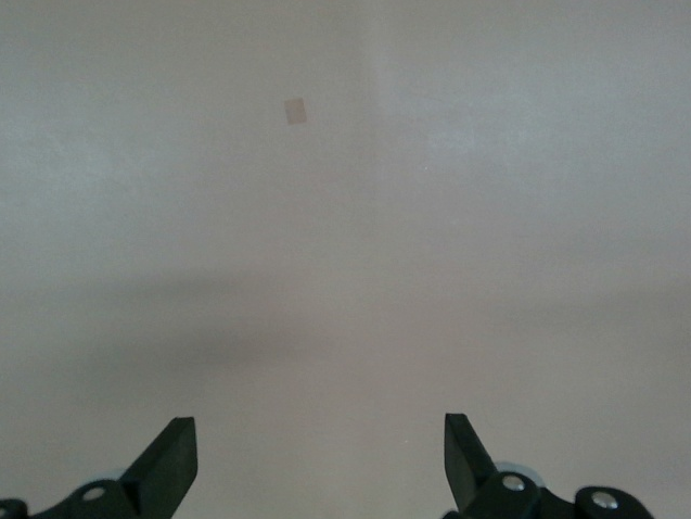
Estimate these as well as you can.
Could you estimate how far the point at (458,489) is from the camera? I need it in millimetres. around 125 mm
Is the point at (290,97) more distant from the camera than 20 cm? yep
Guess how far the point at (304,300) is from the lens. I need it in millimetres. around 561 mm
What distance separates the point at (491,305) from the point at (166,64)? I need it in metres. around 0.515 m
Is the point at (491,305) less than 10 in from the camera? nope
